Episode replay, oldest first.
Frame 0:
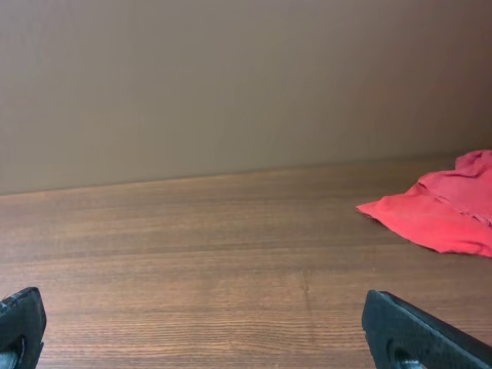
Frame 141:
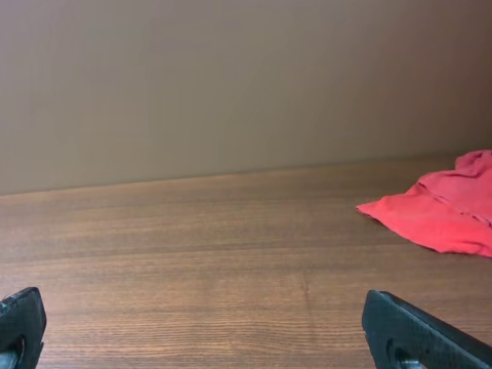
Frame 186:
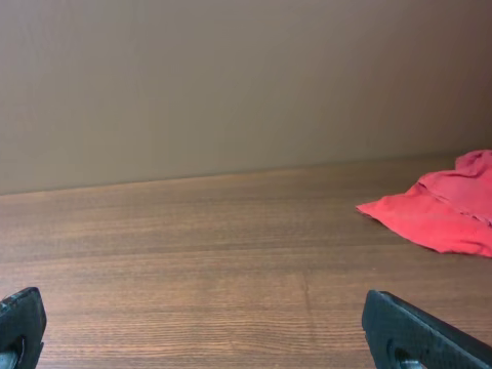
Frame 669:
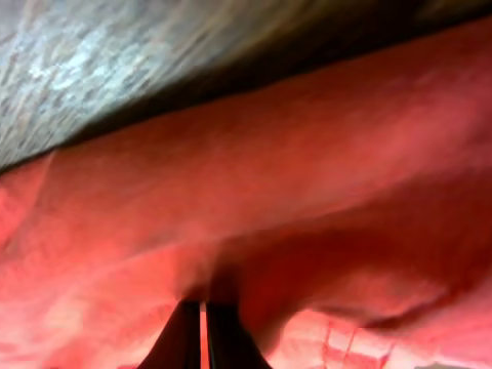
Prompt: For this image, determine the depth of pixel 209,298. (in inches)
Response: 3.6

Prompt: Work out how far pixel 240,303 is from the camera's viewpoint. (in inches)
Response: 3.7

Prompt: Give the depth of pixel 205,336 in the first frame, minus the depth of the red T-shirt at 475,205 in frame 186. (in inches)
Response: -5.9

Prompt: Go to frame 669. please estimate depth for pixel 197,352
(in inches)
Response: 2.4

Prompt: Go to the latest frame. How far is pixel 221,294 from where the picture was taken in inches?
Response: 3.5

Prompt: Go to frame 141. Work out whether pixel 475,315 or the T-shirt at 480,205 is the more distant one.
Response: T-shirt at 480,205

